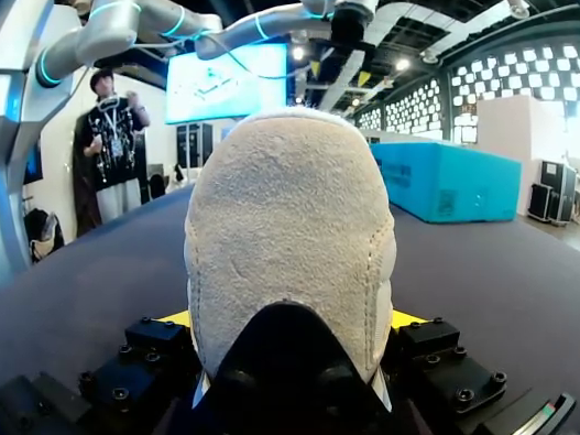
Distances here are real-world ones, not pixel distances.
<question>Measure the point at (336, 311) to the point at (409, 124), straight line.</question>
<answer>717.0 cm</answer>
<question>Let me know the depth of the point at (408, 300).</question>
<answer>16.6 cm</answer>
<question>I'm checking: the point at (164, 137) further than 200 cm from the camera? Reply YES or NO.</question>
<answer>YES</answer>
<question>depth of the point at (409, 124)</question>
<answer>571.6 cm</answer>
